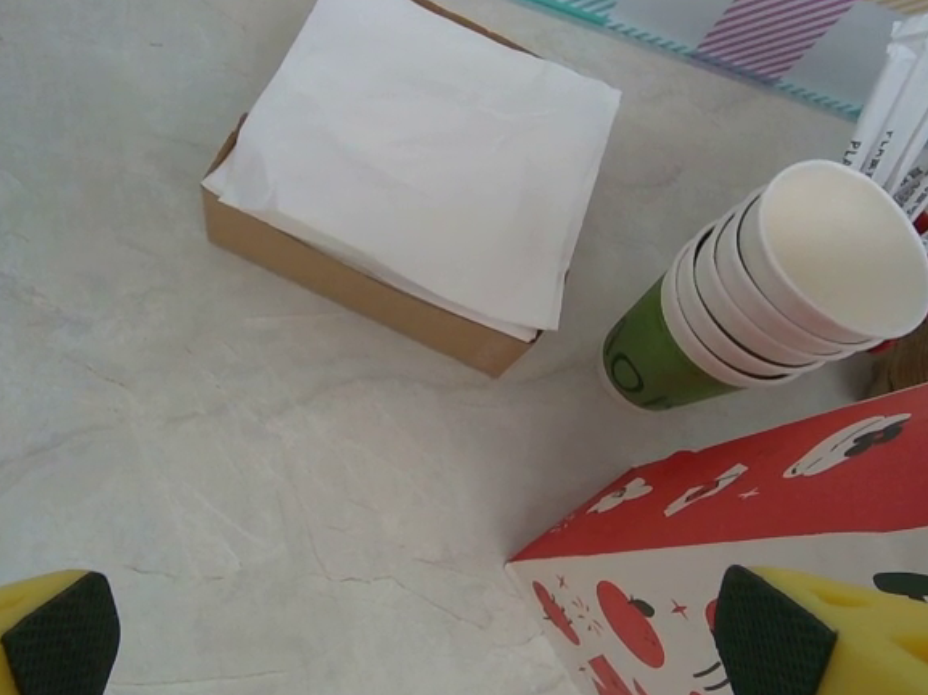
The side-to-side move that centers the gripper on the brown box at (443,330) is 1.9 centimeters to the right.
Projected onto the approach axis, the distance from the fingertips to the brown box comes to 27.9 centimeters.
